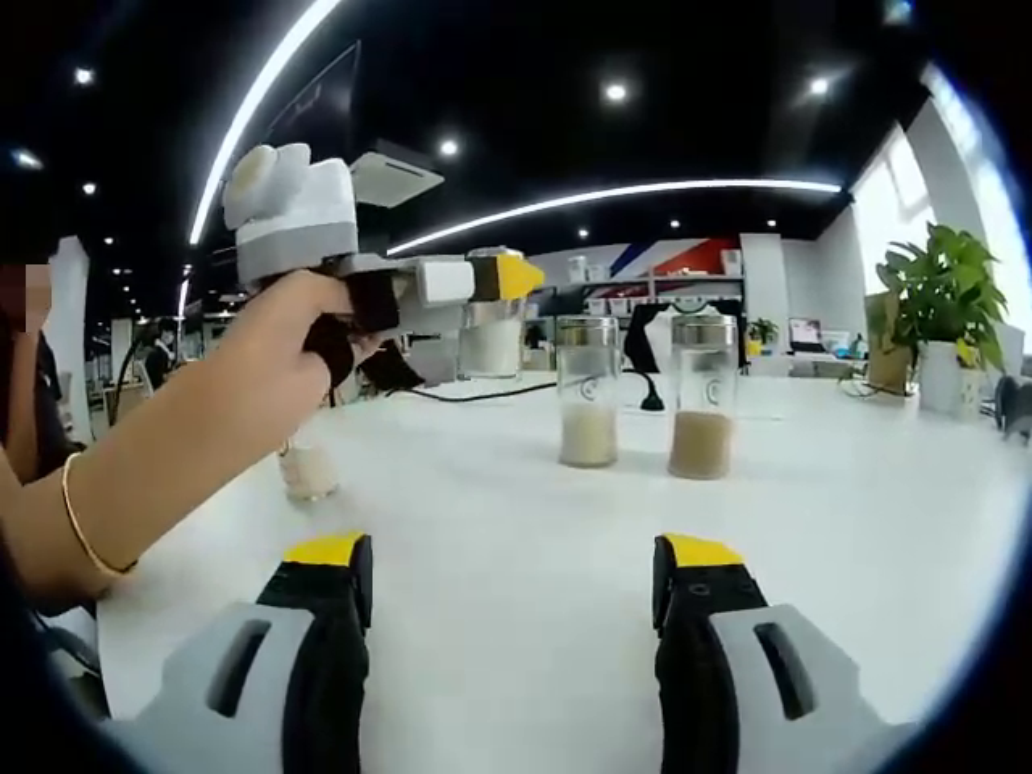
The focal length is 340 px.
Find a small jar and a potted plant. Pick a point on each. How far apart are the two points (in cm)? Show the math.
Small jar: at (586, 339), depth: about 25.7 cm
Potted plant: at (761, 329), depth: about 236.6 cm
Difference across the image: about 218.7 cm
Depth difference = 236.6 - 25.7 = 210.9 cm
Distance = sqrt(difference across the image^2 + depth difference^2) = sqrt(218.7^2 + 210.9^2) = 303.8 cm
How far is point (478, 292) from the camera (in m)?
0.180
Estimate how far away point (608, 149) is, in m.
2.827
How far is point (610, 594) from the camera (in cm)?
12.0
